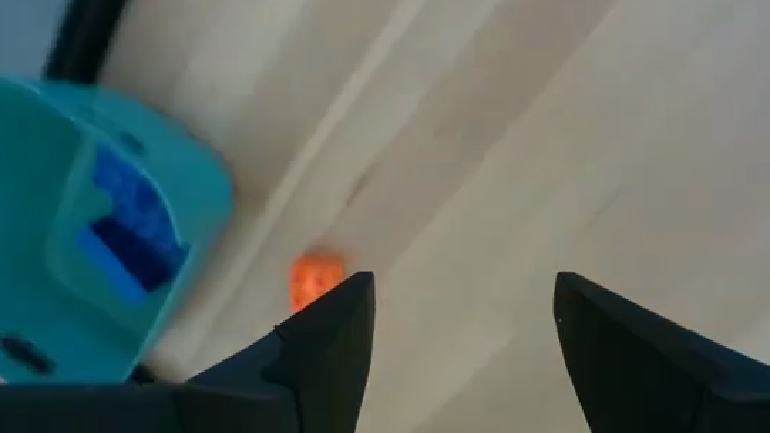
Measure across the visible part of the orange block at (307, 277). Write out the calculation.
True size ≈ 4.1 cm
Edge pixels: (289, 290), (340, 255)
Apparent size = sqrt((340 - 289)^2 + (290 - 255)^2) = 62 px
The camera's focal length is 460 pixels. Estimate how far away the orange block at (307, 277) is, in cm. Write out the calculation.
Depth = focal length * true size / apparent size = 460 * 4.1 / 62 = 30.4 cm
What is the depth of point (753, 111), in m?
0.244
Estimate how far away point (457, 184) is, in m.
0.286
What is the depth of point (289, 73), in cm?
28.5
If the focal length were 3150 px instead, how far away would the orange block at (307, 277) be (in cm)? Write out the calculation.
Depth = focal length * true size / apparent size = 3150 * 4.1 / 62 = 208.3 cm
